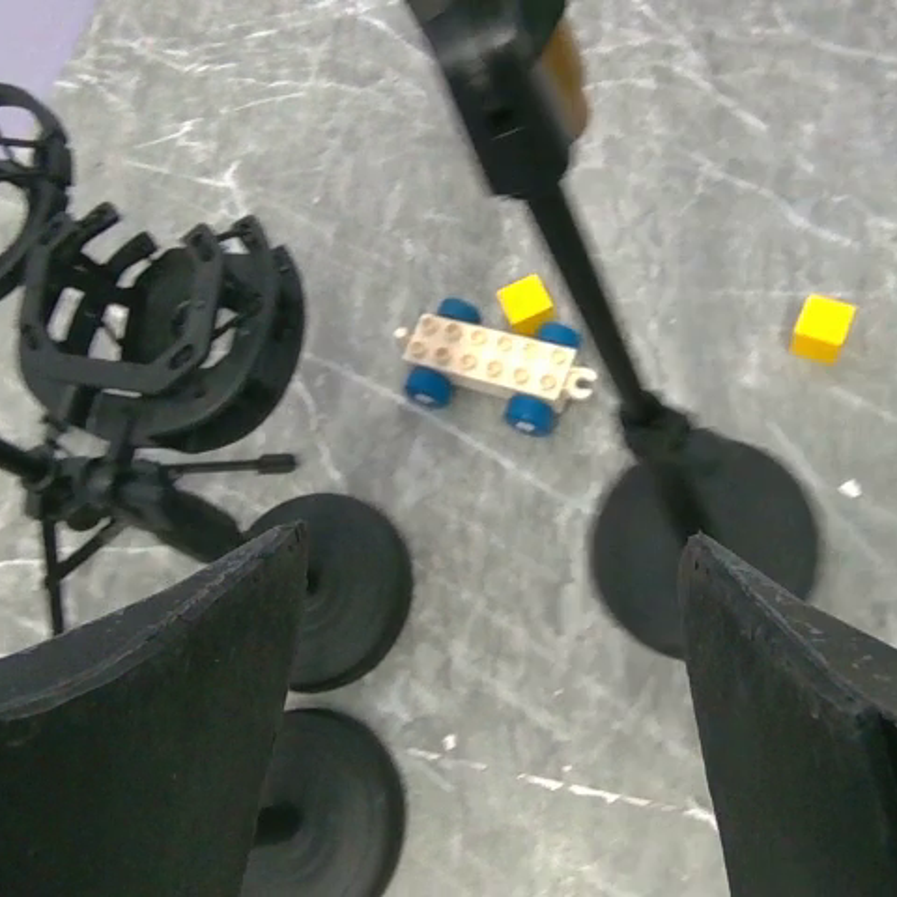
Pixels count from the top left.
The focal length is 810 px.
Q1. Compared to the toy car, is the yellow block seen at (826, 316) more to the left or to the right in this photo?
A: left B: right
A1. B

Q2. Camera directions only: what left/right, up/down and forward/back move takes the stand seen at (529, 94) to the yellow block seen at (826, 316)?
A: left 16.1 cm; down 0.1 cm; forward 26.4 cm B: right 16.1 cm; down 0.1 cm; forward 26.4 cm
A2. B

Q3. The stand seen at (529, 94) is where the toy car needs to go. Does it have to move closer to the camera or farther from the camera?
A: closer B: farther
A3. A

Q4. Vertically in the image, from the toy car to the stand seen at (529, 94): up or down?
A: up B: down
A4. A

